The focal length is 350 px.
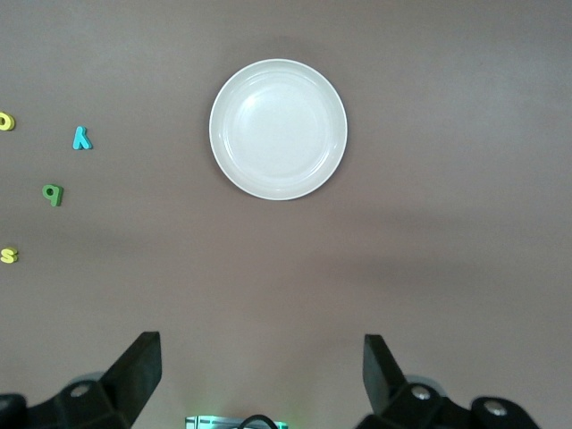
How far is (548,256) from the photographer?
1.881 ft

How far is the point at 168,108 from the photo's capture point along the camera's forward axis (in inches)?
19.96

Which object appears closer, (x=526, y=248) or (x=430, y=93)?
(x=430, y=93)

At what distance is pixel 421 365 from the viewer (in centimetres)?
62.2

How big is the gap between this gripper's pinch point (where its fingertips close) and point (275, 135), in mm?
395

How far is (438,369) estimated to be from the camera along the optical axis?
24.62 inches

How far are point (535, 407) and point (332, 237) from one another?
1.710 ft

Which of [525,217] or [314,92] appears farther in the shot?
[525,217]

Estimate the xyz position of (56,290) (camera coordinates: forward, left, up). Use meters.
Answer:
(0.575, 0.389, -0.126)

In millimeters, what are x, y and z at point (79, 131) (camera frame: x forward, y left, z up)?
(507, 309, 124)

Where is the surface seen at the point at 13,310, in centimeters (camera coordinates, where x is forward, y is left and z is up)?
(58.3, 46.7, -16.1)

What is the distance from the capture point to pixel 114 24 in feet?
1.561

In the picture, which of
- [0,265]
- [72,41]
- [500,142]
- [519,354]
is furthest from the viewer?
[519,354]

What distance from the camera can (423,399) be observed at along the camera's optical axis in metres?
0.100

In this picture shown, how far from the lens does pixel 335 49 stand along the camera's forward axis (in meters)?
0.490

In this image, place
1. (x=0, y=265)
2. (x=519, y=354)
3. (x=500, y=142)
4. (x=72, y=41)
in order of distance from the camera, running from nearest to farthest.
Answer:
(x=72, y=41)
(x=500, y=142)
(x=0, y=265)
(x=519, y=354)

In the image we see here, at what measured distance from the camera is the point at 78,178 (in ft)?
1.736

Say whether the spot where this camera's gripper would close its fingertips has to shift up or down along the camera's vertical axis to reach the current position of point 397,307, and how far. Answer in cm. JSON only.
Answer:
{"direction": "down", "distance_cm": 9.8}

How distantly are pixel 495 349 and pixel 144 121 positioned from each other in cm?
70.6

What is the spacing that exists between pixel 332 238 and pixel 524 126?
0.337 meters

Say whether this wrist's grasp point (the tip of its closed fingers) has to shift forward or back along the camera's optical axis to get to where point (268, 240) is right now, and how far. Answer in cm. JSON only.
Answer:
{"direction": "forward", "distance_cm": 39.6}

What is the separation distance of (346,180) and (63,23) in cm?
45.6

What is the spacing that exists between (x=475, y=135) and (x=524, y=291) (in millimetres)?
287

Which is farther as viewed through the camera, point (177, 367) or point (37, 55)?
point (177, 367)

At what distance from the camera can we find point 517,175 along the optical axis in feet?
1.770

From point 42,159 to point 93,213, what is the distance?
0.107 metres

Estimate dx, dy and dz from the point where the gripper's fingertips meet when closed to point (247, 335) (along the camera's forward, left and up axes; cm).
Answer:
(43.8, 6.1, -14.9)
